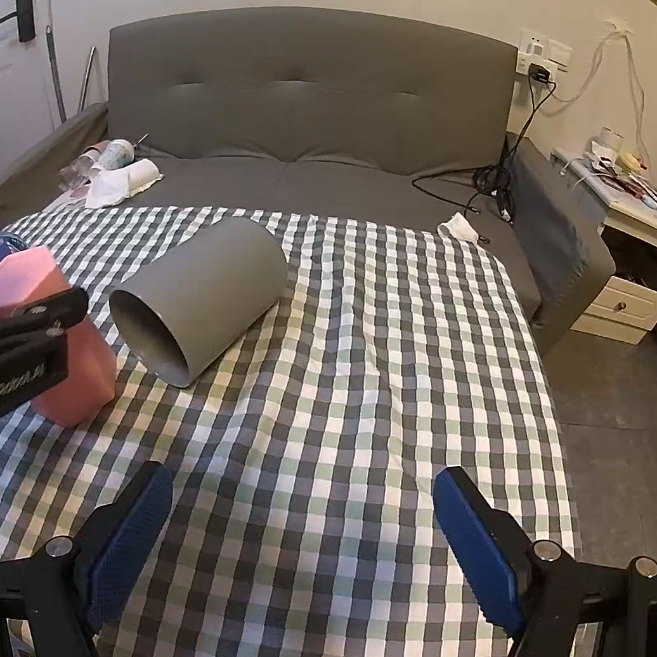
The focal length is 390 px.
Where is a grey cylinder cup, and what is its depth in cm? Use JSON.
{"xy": [179, 312], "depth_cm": 19.0}
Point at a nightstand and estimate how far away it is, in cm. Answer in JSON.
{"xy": [626, 307], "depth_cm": 91.6}
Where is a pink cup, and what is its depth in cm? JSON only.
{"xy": [27, 275], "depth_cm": 15.6}
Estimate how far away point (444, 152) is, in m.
0.898
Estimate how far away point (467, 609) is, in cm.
15.5
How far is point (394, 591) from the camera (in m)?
0.162
